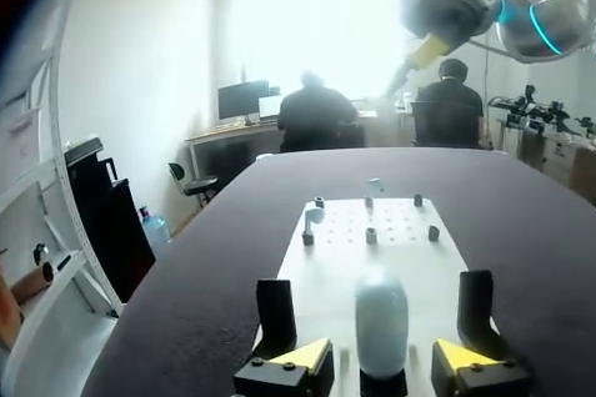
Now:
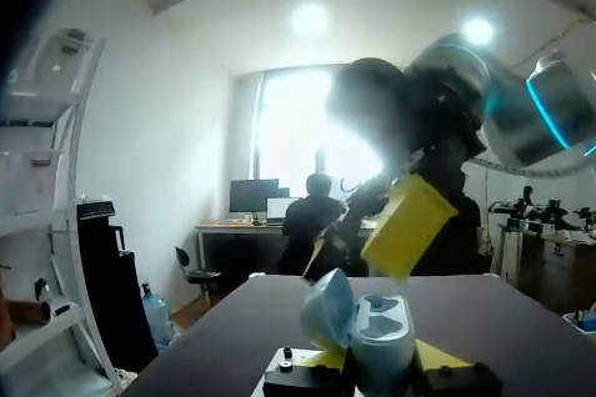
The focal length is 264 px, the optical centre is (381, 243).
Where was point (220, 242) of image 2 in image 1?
[213, 149]
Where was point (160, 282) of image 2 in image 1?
[157, 202]
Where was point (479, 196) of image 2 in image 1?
[479, 90]
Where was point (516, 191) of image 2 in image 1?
[518, 88]
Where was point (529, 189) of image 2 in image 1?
[531, 88]
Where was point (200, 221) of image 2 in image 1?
[190, 134]
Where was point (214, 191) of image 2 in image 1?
[201, 103]
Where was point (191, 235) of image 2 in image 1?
[182, 149]
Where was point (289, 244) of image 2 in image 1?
[286, 136]
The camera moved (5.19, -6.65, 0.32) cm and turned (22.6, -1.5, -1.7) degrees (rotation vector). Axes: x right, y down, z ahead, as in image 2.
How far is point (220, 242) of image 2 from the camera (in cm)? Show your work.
In image 1: (213, 149)
Lens distortion: too large to triangulate
Estimated depth ~ 240.0 cm
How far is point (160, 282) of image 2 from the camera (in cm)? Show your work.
In image 1: (157, 202)
Lens distortion: too large to triangulate
Estimated depth ~ 160.2 cm
